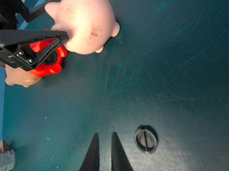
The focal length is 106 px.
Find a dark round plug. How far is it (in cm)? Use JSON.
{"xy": [145, 141], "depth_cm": 17.3}
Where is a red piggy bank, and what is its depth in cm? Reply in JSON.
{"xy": [50, 68], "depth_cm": 30.4}
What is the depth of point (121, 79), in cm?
21.2
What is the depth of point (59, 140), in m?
0.303
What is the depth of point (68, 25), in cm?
18.1
